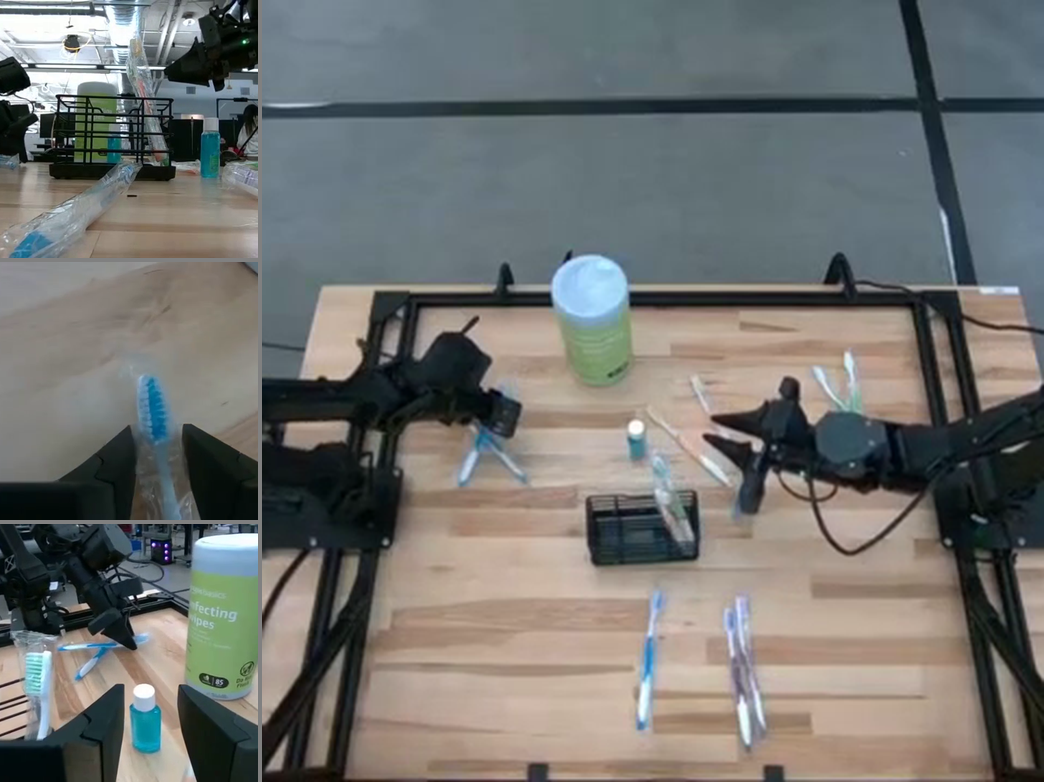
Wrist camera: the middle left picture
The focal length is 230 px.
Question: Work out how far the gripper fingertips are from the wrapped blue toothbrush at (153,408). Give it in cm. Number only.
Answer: 1.3

